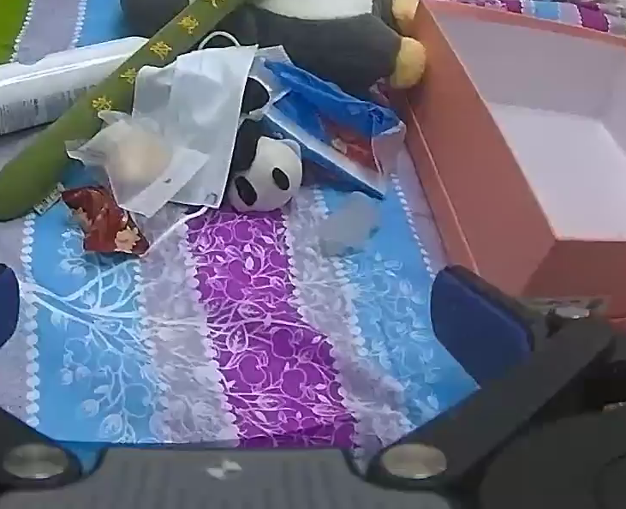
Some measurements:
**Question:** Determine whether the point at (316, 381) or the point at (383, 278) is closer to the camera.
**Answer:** the point at (316, 381)

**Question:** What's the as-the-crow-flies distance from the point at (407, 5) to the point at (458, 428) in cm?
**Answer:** 63.9 cm

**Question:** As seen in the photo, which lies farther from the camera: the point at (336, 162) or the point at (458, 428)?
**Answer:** the point at (336, 162)

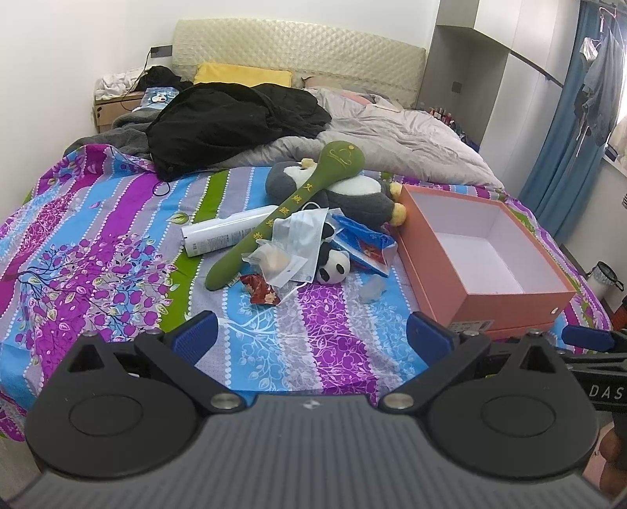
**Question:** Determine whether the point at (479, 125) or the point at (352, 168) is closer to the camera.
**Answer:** the point at (352, 168)

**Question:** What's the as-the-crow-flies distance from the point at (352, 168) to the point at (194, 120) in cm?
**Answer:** 44.6 cm

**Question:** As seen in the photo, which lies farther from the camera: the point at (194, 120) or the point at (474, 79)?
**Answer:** the point at (474, 79)

